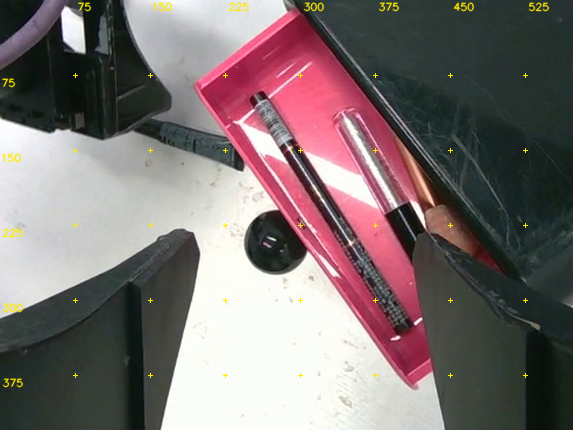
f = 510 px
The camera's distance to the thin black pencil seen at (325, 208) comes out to 251 millimetres.
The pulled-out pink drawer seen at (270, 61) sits 140 millimetres from the gripper's fingertips.
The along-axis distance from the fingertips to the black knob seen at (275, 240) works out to 45 millimetres.
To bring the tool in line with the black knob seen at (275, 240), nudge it left.
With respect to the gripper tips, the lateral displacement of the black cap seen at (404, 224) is 47 millimetres right.
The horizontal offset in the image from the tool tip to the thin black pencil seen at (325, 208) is 9 millimetres right.
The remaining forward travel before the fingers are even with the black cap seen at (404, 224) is 55 millimetres.
